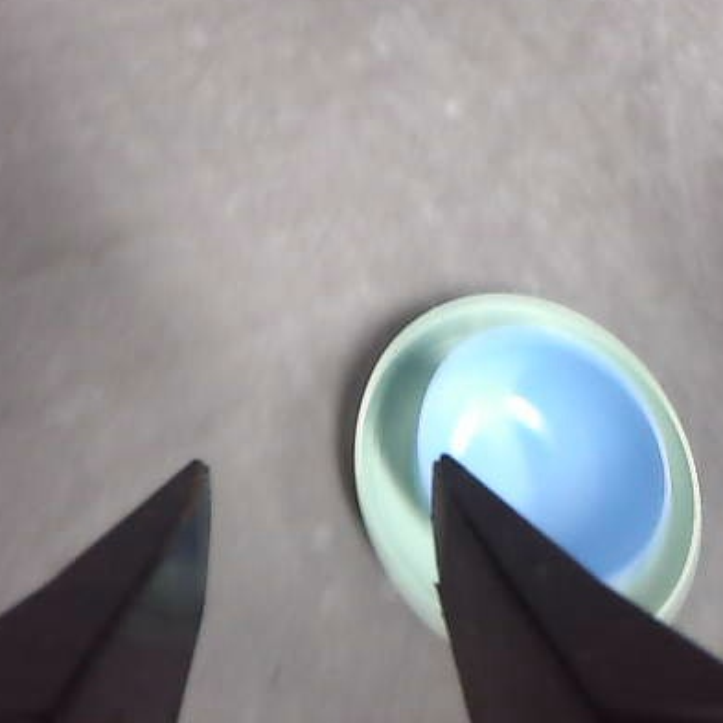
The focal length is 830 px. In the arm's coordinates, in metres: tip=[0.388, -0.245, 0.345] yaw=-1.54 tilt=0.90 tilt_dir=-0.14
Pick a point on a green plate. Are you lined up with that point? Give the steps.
Green plate: at (394, 512)
Spot straight below the gripper: (188, 679)
Error right in the image ≈ 0.100 m
Error up in the image ≈ 0.079 m
Image right, in the arm's axes = (cos(yaw), sin(yaw)) = (cos(-1.54), sin(-1.54)) = (0.031, -1.000)
Image up, in the arm's axes = (-sin(yaw), cos(yaw)) = (1.000, 0.031)
Move = error right × image right + error up × image up = 0.100 × (0.031, -1.000) + 0.079 × (1.000, 0.031) = (0.082, -0.098) m
Target = tip + move = (0.388, -0.245) + (0.082, -0.098) = (0.470, -0.343) m
Distance to move = √(0.082² + (-0.098)²) = 0.128 m
Lined up (within 0.02 m)? 0.128 ≥ 0.02, so no
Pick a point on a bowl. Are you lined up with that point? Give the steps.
Bowl: at (508, 383)
Spot straight below the gripper: (188, 679)
Error right in the image ≈ 0.170 m
Error up in the image ≈ 0.153 m
Image right, in the arm's axes = (cos(yaw), sin(yaw)) = (cos(-1.54), sin(-1.54)) = (0.031, -1.000)
Image up, in the arm's axes = (-sin(yaw), cos(yaw)) = (1.000, 0.031)
Move = error right × image right + error up × image up = 0.170 × (0.031, -1.000) + 0.153 × (1.000, 0.031) = (0.158, -0.165) m
Target = tip + move = (0.388, -0.245) + (0.158, -0.165) = (0.546, -0.410) m
Distance to move = √(0.158² + (-0.165)²) = 0.228 m
Lined up (within 0.02 m)? 0.228 ≥ 0.02, so no
